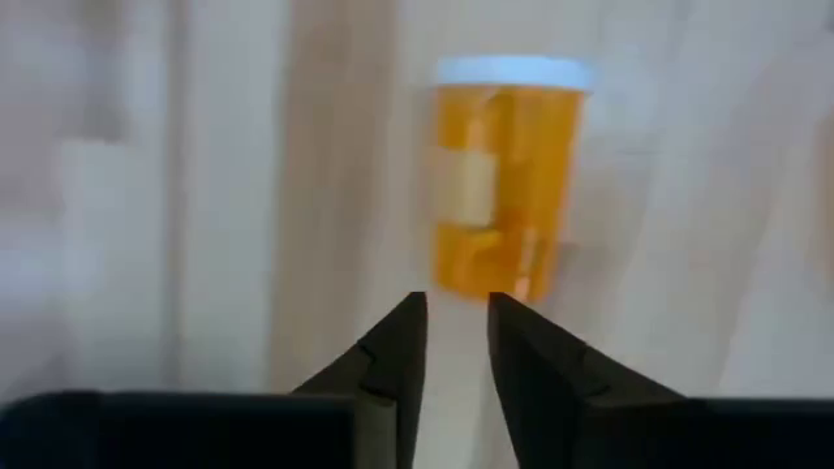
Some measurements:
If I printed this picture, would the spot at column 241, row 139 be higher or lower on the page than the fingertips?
In the picture, the spot at column 241, row 139 appears higher than the fingertips.
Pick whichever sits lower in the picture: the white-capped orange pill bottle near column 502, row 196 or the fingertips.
The fingertips are lower in the picture.
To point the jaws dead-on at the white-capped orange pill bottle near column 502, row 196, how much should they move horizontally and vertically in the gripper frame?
You'd move 1.6 centimetres to the right and 2.1 centimetres up.
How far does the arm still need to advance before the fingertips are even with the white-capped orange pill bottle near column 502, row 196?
That'd be 3.2 centimetres.
